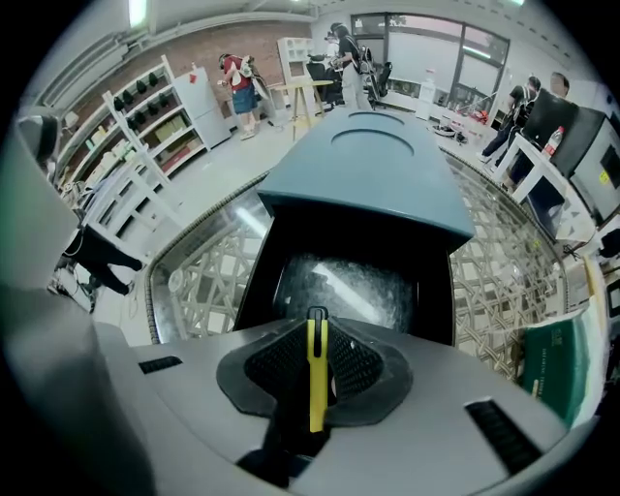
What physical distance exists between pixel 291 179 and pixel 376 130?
5.09 inches

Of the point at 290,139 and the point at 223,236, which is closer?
the point at 223,236

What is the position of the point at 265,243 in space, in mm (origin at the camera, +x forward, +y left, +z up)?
(99, 37, 2)

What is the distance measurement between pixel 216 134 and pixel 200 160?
0.60m

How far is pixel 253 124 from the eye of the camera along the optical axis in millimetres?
2208

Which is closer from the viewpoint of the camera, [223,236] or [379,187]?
[379,187]

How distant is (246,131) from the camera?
2072mm

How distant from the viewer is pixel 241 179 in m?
1.38

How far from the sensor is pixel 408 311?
10.5 cm

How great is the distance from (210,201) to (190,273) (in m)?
1.57

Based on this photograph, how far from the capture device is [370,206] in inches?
3.15

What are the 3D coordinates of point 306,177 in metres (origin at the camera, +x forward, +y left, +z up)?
(0.097, 0.009, 0.049)

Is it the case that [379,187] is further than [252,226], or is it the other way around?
[252,226]

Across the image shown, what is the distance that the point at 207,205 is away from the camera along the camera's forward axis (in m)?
1.25

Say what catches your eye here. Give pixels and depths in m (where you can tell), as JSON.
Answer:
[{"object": "box", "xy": [387, 178], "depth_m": 0.092}, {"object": "slim yellow utility knife", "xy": [317, 379]}]

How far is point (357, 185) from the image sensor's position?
0.09m

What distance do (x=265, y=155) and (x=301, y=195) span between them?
1.96m

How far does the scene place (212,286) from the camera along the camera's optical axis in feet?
0.48
